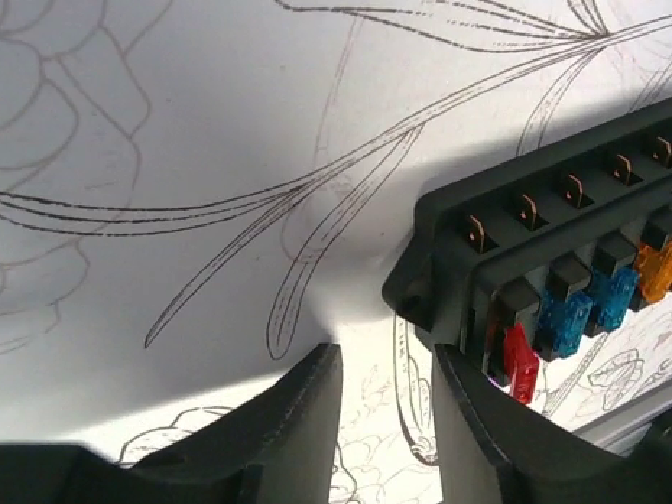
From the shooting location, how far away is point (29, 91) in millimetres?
85

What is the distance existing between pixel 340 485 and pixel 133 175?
144mm

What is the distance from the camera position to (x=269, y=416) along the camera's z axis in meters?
0.094

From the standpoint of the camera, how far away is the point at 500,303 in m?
0.123

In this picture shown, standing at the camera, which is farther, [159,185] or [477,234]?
[477,234]

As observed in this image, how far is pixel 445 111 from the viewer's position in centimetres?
12.2

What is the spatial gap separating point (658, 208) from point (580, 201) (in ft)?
0.067

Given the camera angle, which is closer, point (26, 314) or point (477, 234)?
point (26, 314)

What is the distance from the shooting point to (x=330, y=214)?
0.124 m

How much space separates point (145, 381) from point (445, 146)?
85mm

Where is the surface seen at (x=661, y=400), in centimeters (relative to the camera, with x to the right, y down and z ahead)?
(20.8, 9.5, 33.9)

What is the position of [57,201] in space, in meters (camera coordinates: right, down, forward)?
(-0.045, -0.008, 0.095)

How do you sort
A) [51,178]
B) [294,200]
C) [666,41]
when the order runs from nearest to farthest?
[51,178]
[294,200]
[666,41]

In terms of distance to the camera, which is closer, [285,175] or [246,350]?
[285,175]

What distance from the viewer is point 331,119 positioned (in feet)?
0.362

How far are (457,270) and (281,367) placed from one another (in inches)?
2.06

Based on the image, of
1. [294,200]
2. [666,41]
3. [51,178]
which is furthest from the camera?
[666,41]

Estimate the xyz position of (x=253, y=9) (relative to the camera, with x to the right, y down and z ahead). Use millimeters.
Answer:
(-13, -38, 92)

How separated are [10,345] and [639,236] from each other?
14.3 centimetres

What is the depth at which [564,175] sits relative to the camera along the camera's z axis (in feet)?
0.459

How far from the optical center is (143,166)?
0.324 ft

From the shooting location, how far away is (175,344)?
0.409 feet

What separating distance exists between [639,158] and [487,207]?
0.048 metres
